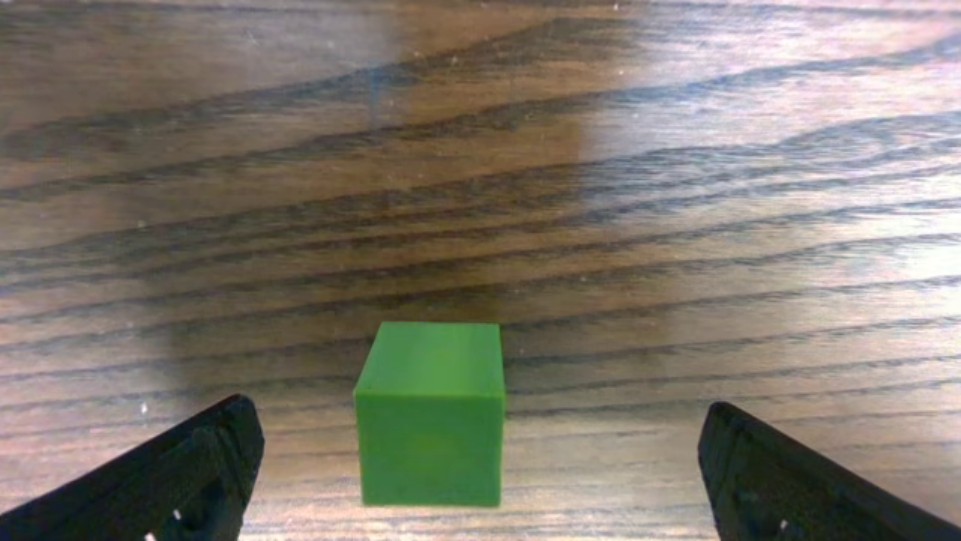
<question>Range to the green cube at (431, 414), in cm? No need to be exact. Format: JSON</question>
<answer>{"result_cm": 8}</answer>
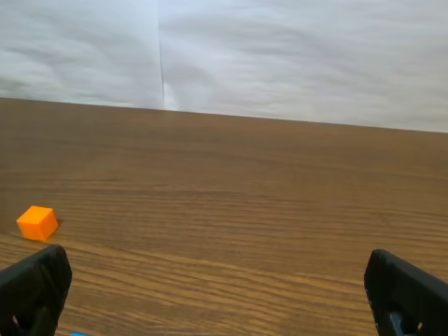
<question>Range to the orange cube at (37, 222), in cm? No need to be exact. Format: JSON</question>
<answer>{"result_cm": 33}</answer>
